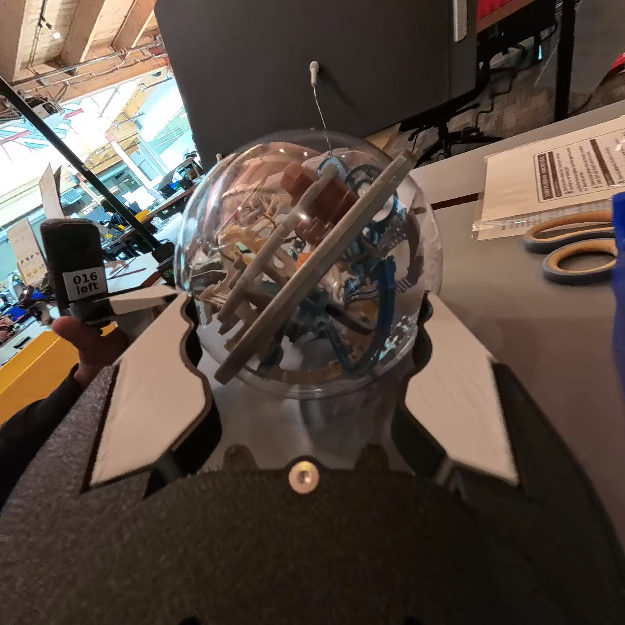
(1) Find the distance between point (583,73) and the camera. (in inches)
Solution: around 56.1 inches
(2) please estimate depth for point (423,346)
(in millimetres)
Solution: around 99 millimetres
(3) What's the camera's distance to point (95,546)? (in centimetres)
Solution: around 4.6 centimetres
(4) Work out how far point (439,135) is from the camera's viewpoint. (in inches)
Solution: around 71.6 inches
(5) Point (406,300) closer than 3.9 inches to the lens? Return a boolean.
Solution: false
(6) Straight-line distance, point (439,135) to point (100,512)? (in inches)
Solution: around 93.0 inches
